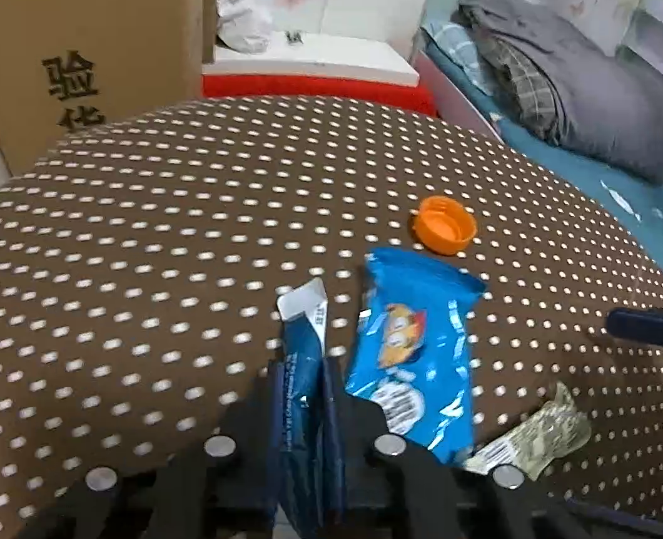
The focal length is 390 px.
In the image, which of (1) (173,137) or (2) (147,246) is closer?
(2) (147,246)

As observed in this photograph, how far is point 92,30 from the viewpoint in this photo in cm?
45.1

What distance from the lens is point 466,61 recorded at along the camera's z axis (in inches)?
42.93

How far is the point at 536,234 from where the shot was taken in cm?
21.6

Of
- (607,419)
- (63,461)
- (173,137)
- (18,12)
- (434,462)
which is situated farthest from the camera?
(18,12)

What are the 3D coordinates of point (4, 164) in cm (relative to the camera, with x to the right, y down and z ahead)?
(-71.2, -23.7, 59.5)

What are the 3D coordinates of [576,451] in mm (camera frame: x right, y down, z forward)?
(114, 81, 135)

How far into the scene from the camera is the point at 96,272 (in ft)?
0.47

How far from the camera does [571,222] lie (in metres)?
0.23

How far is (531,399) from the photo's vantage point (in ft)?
0.48

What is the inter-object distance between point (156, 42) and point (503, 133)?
860 millimetres

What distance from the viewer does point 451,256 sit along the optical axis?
7.43 inches

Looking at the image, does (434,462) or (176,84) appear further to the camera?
(176,84)

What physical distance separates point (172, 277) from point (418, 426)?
112 mm

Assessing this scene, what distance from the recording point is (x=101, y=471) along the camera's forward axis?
0.06 m

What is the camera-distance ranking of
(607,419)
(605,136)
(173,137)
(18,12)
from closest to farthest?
1. (607,419)
2. (173,137)
3. (18,12)
4. (605,136)

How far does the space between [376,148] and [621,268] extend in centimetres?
19.7

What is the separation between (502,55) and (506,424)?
3.734 ft

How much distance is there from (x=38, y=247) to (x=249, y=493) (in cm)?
15.5

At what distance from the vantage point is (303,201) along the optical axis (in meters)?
0.19

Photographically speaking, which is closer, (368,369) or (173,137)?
(368,369)

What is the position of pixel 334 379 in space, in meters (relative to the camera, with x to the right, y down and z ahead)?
(0.001, 0.031, 0.106)

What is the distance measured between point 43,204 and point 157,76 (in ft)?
1.75
